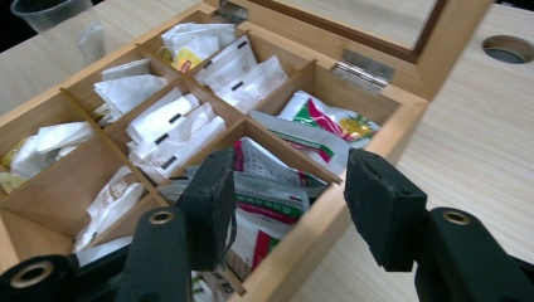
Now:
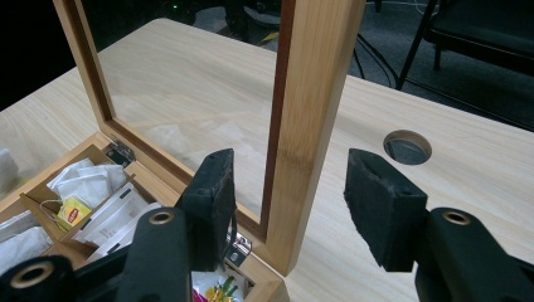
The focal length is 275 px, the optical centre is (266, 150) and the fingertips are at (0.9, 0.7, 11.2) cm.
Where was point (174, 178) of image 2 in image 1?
[301, 23]
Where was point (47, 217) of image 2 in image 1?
[164, 63]
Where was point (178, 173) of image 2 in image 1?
[307, 17]
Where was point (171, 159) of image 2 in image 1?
[298, 7]
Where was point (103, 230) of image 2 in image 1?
[219, 77]
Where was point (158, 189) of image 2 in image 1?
[278, 39]
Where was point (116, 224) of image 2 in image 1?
[230, 75]
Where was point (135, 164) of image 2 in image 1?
[248, 23]
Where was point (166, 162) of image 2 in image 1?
[291, 10]
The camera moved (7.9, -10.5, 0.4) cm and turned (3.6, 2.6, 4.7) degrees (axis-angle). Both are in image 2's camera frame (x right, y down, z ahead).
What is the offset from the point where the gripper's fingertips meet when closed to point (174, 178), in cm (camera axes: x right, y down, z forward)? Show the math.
In image 1: (301, 23)
Lens distortion: small
Corrected for the turn = (301, 23) rotated by (-3.6, -2.6, -4.7) degrees = (278, 42)
Parallax in y = 42 - 178 = -136 px
Pixels from centre = 42 - 150 = -108 px
Depth = (focal length × move down - pixels from centre × move ahead) / parallax = (275 × (-10.5) - (-108) × 0.4) / (-136) = (-2887.5 - (-43.2)) / (-136) = -2844.3 / (-136) = 20.9 cm
Right of the camera = (x - centre x) × depth / focal length = (174 - 266) × 20.9 / 275 = -7.0 cm
Down from the camera = (y - centre y) × depth / focal length = (178 - 150) × 20.9 / 275 = 2.1 cm
From the fingertips = (right, down, depth) - fingertips = (-7.0, 2.1, 20.9) - (0.9, 0.7, 11.2) = (-7.9, 1.4, 9.7) cm
Between the fingers? no
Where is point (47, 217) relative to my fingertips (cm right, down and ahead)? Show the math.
In image 1: (164, 63)
Lens distortion: small
Corrected for the turn = (164, 63) rotated by (-3.6, -2.6, -4.7) degrees = (145, 89)
Parallax in y = 89 - 217 = -128 px
Pixels from centre = 89 - 150 = -61 px
Depth = (focal length × move down - pixels from centre × move ahead) / parallax = (275 × (-10.5) - (-61) × 0.4) / (-128) = (-2887.5 - (-24.4)) / (-128) = -2863.1 / (-128) = 22.4 cm
Right of the camera ≈ -18.1 cm
Down from the camera ≈ 5.5 cm
From the fingertips = (right, down, depth) - fingertips = (-18.1, 5.5, 22.4) - (0.9, 0.7, 11.2) = (-19.0, 4.8, 11.2) cm
Between the fingers? no
